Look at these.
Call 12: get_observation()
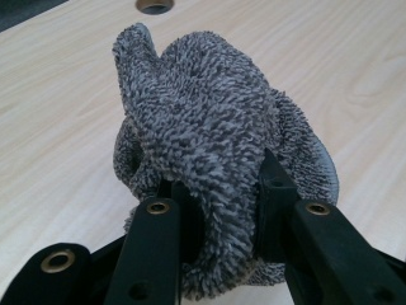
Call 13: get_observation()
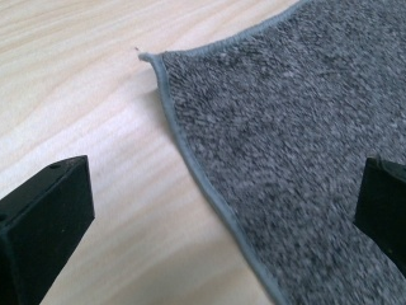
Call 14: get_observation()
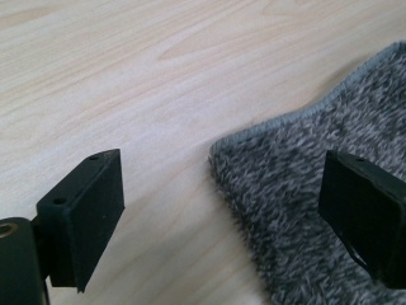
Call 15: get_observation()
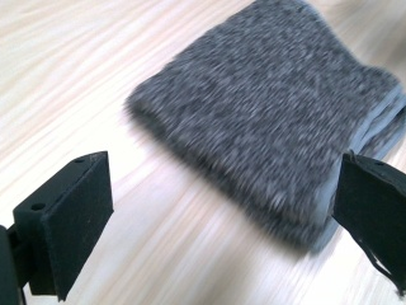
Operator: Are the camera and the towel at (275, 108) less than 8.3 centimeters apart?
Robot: No.
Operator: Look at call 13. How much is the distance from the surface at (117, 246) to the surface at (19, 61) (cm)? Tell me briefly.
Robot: Around 11.1 centimeters.
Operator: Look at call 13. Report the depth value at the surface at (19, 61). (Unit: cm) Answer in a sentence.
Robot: The camera is 14.5 centimeters from the surface at (19, 61).
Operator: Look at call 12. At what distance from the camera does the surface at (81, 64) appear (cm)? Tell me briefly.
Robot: Roughly 29.2 centimeters from the viewpoint.
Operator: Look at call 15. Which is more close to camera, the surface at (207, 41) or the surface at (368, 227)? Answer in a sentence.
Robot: The surface at (368, 227) is nearer.
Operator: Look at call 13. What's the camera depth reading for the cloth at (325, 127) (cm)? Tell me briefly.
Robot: Somewhere near 15.4 centimeters.
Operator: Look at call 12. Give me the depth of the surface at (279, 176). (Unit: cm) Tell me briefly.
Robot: Maybe 8.1 centimeters.
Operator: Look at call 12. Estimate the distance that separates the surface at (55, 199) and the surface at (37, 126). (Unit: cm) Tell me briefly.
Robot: ~7.8 centimeters
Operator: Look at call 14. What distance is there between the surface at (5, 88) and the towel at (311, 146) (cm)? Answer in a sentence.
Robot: I get 14.7 centimeters.
